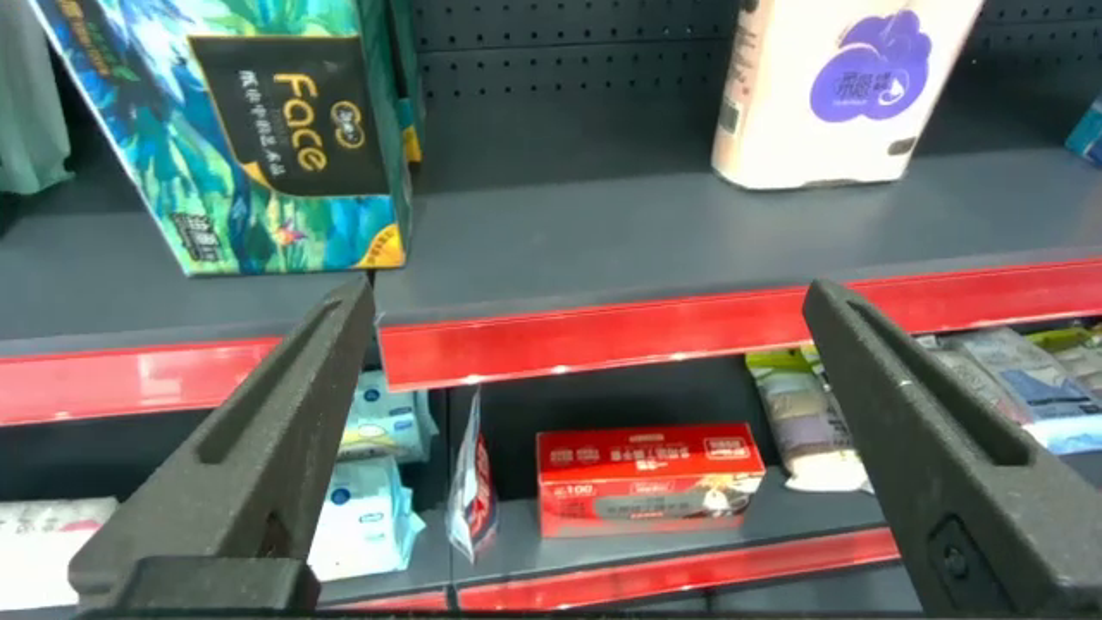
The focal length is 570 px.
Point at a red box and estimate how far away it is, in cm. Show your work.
Location: (651, 483)
Endpoints: (537, 485), (764, 472)
Span in pixels = sqrt((764 - 537)^2 + (485 - 472)^2) = 227 px
Physical span ≈ 23.9 cm
Distance from the camera = focal length * physical span / span in pixels = 570 * 23.9 / 227 = 60.0 cm
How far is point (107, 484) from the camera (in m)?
0.766
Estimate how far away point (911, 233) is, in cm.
39.2
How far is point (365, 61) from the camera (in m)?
0.277
